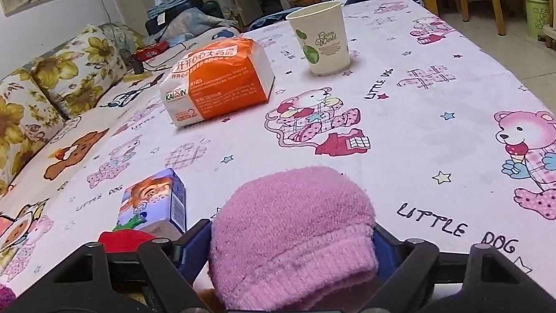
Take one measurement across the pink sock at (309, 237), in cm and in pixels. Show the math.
True span ≈ 6.0 cm
Endpoints: (210, 245), (373, 232)
Span in pixels = √((373 − 210)² + (245 − 232)²) = 164 px
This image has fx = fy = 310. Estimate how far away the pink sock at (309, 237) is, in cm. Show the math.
Distance from the camera = focal length × true span ÷ span in pixels = 310 × 6.0 ÷ 164 = 11.3 cm
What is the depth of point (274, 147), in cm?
24.7
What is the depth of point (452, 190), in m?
0.150
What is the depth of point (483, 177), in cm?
14.8
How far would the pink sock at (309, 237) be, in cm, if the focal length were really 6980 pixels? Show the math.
Distance from the camera = focal length × true span ÷ span in pixels = 6980 × 6.0 ÷ 164 = 255.4 cm
